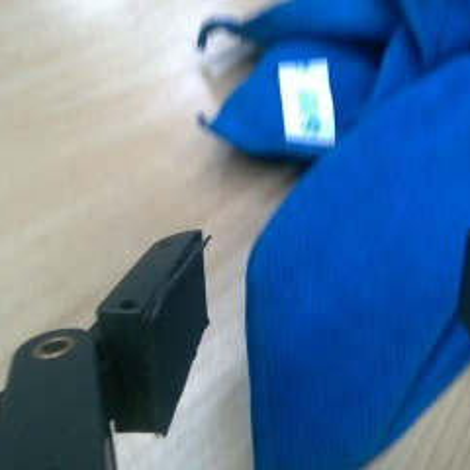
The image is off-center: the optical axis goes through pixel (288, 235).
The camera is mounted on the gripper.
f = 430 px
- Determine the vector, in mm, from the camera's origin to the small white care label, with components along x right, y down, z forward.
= 7, -69, 183
